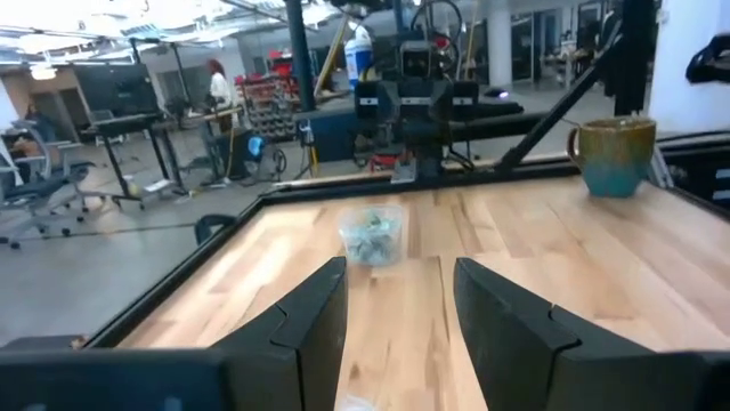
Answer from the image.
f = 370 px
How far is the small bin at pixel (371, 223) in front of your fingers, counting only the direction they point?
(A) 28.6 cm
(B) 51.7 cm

(A) 28.6 cm

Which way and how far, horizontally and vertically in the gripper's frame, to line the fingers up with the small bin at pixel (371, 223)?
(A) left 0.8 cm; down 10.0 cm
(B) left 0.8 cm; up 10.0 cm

(A) left 0.8 cm; down 10.0 cm

